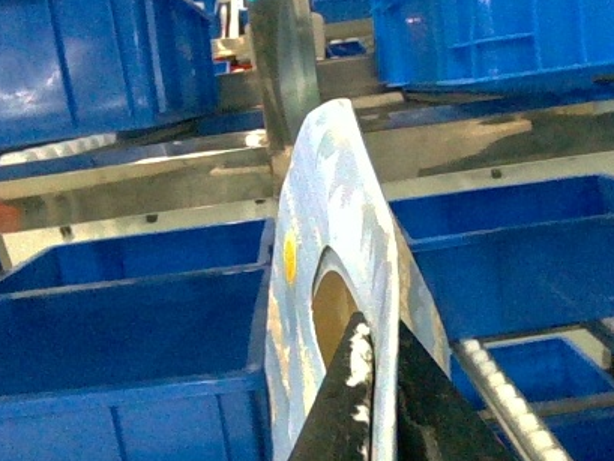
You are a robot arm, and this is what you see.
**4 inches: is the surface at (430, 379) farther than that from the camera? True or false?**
false

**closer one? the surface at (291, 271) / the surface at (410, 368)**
surface at (410, 368)

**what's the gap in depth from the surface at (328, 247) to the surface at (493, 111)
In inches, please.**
10.3

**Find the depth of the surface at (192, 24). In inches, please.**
35.9

